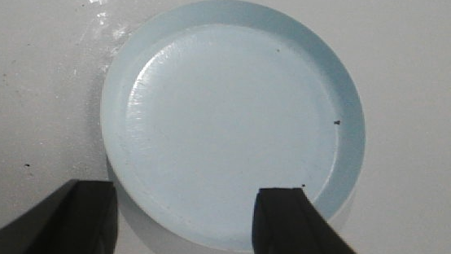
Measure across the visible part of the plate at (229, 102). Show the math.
Real size: about 18.7 cm
Edge pixels: (113, 168), (348, 75)
Apparent size = sqrt((348 - 113)^2 + (168 - 75)^2) = 253 px
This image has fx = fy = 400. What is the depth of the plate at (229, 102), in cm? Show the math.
Depth = focal length * real size / apparent size = 400 * 18.7 / 253 = 29.6 cm
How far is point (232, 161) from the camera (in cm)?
28.4
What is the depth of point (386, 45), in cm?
33.7
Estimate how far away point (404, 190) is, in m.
0.29
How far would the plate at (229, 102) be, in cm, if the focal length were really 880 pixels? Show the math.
Depth = focal length * real size / apparent size = 880 * 18.7 / 253 = 65.0 cm
